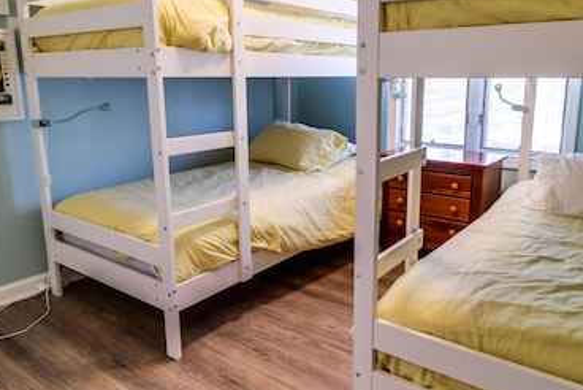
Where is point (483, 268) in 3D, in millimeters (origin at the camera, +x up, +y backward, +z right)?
(-235, -1509, 619)

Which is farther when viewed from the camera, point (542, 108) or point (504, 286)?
point (542, 108)

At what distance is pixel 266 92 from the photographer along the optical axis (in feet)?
12.7

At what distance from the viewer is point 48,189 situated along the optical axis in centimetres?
257

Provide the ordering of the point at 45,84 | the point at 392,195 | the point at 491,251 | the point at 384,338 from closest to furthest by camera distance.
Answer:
the point at 384,338, the point at 491,251, the point at 45,84, the point at 392,195

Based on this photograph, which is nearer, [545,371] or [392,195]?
[545,371]

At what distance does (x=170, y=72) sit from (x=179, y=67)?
2.1 inches

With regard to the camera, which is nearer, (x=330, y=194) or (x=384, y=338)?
(x=384, y=338)

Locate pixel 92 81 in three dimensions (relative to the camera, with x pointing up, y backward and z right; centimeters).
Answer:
(65, -282, -113)

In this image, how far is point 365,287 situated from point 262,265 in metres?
1.14

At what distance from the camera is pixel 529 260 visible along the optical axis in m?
1.60

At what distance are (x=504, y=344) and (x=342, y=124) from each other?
2.84 metres

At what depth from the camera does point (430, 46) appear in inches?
44.3

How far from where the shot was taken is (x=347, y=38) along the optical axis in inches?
111

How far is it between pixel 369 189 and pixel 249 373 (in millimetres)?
1069

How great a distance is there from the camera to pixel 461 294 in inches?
52.5

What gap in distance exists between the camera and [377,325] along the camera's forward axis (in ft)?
4.50

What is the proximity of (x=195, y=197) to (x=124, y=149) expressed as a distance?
2.47 feet

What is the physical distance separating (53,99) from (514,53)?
2.42m

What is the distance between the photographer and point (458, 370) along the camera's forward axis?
122cm

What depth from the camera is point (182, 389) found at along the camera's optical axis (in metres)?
1.90

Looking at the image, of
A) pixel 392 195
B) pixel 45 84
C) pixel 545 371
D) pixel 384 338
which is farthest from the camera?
pixel 392 195

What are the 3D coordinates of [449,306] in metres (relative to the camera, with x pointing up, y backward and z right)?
(-0.30, -1.29, 0.43)
